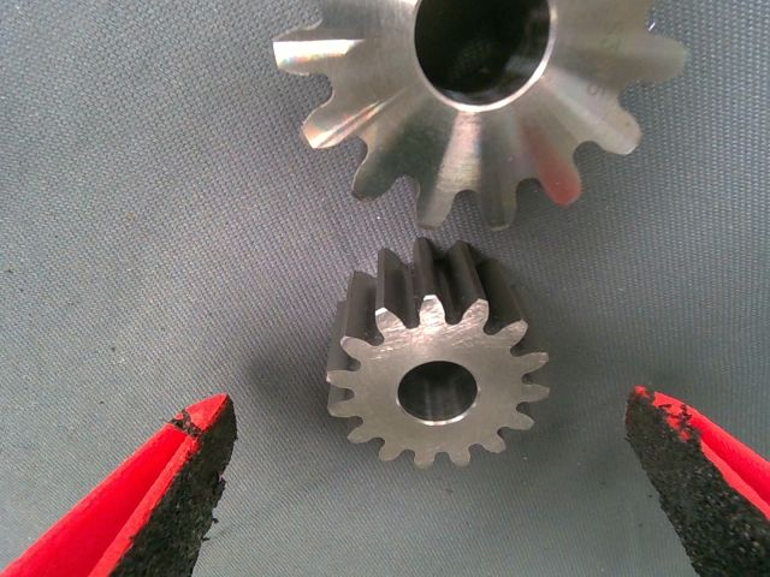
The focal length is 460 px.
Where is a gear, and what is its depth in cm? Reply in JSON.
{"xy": [413, 396], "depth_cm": 9.4}
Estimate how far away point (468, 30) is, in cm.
7.7
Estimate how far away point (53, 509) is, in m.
0.140
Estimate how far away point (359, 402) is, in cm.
8.9
